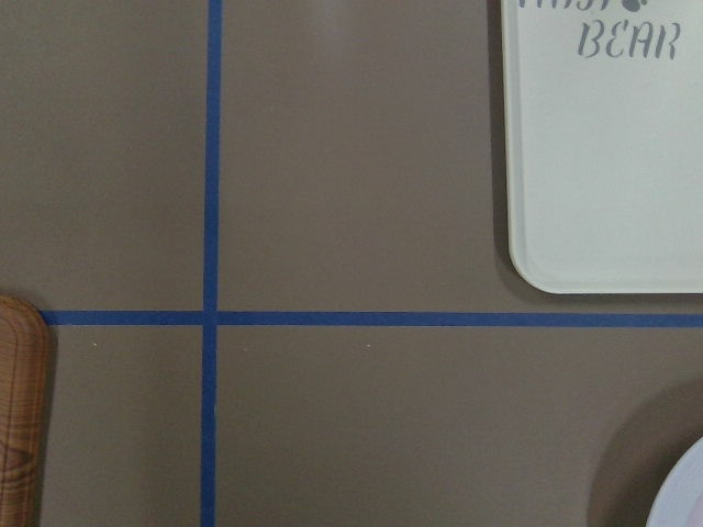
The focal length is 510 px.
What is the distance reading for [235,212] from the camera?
14.48 inches

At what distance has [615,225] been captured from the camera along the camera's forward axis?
14.92 inches

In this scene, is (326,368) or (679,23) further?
(679,23)

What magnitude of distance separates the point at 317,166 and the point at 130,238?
0.144 metres

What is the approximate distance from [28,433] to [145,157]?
0.205m

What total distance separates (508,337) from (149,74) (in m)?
0.324

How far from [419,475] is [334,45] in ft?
1.049

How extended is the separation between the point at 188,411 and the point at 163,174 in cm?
17.0

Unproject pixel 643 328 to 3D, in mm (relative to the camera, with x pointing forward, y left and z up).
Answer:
(378, -216, -47)

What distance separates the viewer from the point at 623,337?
377 millimetres

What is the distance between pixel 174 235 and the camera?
14.34 inches

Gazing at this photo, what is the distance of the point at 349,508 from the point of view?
1.178ft

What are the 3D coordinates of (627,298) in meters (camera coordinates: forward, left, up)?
(0.379, -0.205, -0.024)

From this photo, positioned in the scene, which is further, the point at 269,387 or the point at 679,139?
the point at 679,139

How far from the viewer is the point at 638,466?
0.371m

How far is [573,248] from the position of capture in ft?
1.234

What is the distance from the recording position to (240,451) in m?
0.358

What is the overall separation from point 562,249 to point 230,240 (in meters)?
0.243

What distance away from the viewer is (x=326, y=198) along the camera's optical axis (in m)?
0.372

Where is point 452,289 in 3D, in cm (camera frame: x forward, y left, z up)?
(37.2, -7.3, -1.7)
